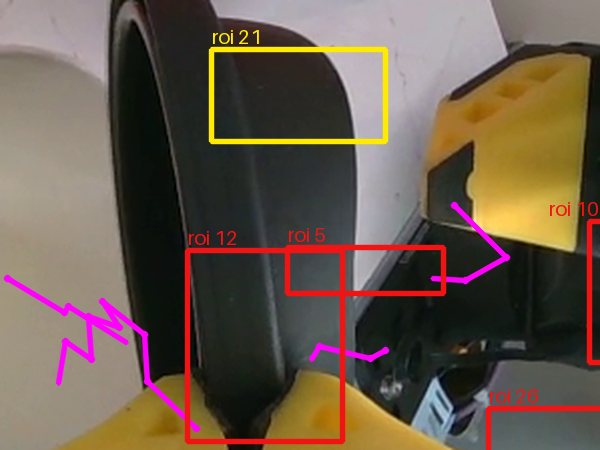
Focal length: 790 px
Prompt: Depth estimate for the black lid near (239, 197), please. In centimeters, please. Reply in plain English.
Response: From where the picture was taken, the black lid near (239, 197) is about 8.5 centimeters away.

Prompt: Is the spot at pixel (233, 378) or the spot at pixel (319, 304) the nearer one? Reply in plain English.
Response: Comparing the spot at pixel (233, 378) and the spot at pixel (319, 304), the smaller distance from the camera belongs to the spot at pixel (233, 378).

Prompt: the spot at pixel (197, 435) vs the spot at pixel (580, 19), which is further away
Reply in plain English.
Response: Between the spot at pixel (197, 435) and the spot at pixel (580, 19), the greater distance from the camera belongs to the spot at pixel (580, 19).

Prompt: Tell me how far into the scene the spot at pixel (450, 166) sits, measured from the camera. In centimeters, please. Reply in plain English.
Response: The spot at pixel (450, 166) has a depth from the camera of 20.6 centimeters.

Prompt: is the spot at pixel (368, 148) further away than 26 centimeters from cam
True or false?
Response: True.

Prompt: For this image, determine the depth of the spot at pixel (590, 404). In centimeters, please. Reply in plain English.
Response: Measured from the camera, the spot at pixel (590, 404) is 78.5 centimeters away.

